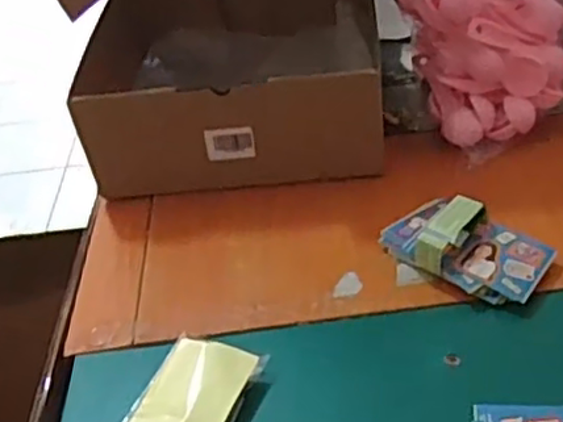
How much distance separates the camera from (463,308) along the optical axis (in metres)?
0.541

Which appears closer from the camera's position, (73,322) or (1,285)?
(73,322)

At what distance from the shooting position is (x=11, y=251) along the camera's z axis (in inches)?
40.31

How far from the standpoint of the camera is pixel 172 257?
2.030 feet

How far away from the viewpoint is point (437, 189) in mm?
641

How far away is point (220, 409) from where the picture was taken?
0.480 m

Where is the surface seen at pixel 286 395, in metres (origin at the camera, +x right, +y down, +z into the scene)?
(0.003, 0.116, 0.496)

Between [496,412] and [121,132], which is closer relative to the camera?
[496,412]

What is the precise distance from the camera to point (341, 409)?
487 mm

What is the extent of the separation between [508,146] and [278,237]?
0.734 feet

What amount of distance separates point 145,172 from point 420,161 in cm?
23.9

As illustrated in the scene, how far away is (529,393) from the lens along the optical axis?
48.1 cm

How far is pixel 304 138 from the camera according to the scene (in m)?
0.649

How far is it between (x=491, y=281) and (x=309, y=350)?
0.443 ft

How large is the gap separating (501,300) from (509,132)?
0.652 feet

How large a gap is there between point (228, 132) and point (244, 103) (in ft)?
0.095

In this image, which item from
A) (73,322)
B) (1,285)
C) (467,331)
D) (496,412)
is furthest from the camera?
(1,285)

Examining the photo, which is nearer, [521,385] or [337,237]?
[521,385]

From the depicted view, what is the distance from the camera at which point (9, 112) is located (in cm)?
239.6

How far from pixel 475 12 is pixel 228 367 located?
36.2 cm

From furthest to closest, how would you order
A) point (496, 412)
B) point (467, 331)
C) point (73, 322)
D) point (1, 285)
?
point (1, 285) > point (73, 322) > point (467, 331) > point (496, 412)

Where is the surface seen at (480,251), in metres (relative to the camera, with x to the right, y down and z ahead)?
(0.144, 0.030, 0.561)

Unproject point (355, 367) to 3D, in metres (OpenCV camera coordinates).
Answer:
(0.049, 0.102, 0.512)
